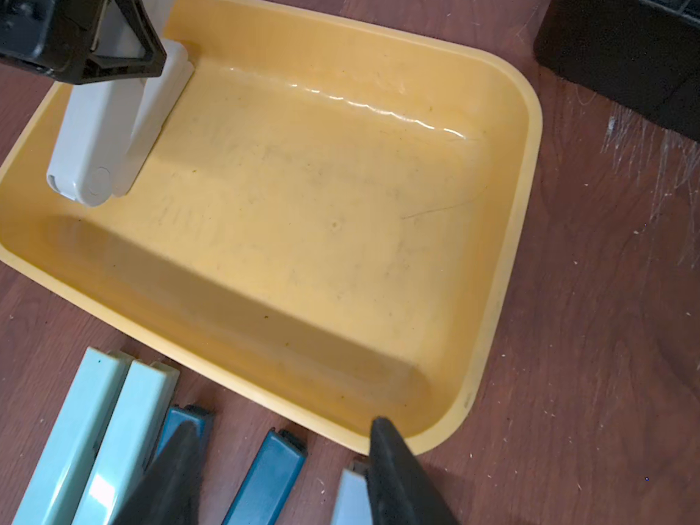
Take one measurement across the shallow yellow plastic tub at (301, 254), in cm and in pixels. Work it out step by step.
Real span: about 25.2 cm
Edges: (196, 370), (359, 22)
Span in the image = sqrt((359 - 196)^2 + (370 - 22)^2) = 384 px
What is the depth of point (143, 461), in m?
0.269
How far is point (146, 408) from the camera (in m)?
0.266
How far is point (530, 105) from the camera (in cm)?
25.9
